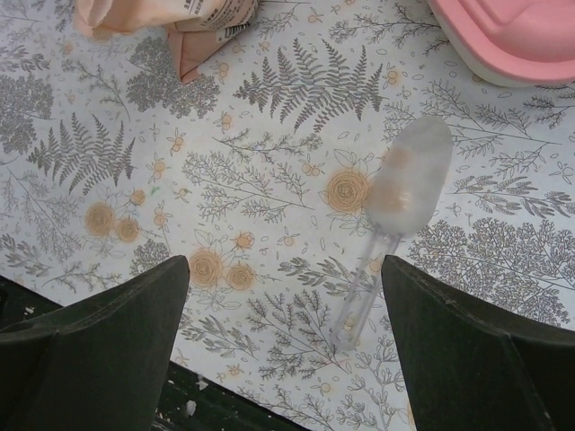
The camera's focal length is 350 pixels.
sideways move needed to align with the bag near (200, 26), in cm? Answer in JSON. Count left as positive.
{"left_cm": 8.2}

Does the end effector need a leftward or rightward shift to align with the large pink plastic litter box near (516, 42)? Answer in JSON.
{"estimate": "right"}

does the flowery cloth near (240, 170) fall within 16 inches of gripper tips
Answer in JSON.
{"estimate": true}

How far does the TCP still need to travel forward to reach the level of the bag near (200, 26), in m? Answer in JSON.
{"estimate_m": 0.270}

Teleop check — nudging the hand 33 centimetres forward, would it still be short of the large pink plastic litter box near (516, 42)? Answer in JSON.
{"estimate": false}

